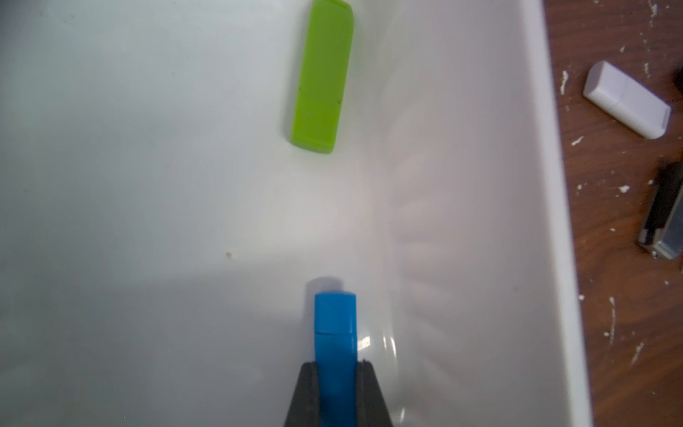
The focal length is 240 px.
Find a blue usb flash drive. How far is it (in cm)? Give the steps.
Pixel: (335, 304)
Edges: (315, 359), (356, 359)
Size in pixels = 356 - 315 = 41 px
True size: about 1.5 cm
Distance = focal length * true size / size in pixels = 240 * 1.5 / 41 = 8.8 cm
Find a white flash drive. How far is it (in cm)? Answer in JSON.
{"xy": [615, 92], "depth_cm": 13.8}
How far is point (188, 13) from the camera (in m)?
0.094
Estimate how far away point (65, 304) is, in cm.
8.4
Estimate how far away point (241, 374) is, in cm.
9.7
